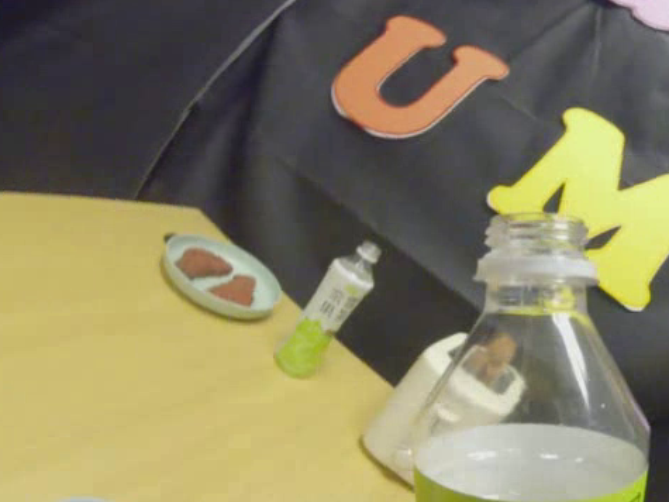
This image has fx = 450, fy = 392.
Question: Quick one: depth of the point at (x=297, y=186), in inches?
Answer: approximately 35.8 in

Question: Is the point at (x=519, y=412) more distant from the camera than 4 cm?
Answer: yes

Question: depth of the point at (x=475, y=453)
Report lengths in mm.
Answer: approximately 84 mm

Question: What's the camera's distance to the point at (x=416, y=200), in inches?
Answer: approximately 32.3 in

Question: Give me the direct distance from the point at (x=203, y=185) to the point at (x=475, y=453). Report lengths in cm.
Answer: approximately 101.3 cm

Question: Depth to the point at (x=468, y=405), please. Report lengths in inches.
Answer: approximately 3.7 in

